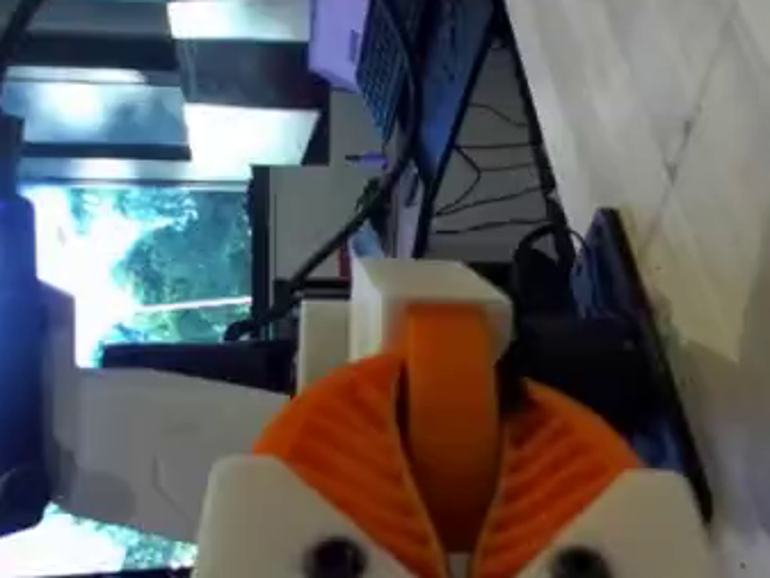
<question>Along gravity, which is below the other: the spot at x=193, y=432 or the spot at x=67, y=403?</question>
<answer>The spot at x=193, y=432 is lower.</answer>
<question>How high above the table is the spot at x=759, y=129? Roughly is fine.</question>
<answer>It's 0 in up.</answer>
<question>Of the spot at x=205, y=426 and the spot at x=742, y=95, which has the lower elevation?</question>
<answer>It's the spot at x=742, y=95.</answer>
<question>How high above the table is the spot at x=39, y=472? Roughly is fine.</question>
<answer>Its height is 11 in.</answer>
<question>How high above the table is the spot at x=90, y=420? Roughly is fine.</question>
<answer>It's 10 in up.</answer>
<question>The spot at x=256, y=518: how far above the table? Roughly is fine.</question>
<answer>It's 8 in up.</answer>
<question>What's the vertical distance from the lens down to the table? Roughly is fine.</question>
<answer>The camera is at 8 in.</answer>
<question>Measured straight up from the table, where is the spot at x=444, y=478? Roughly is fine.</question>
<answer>It's 7 in up.</answer>
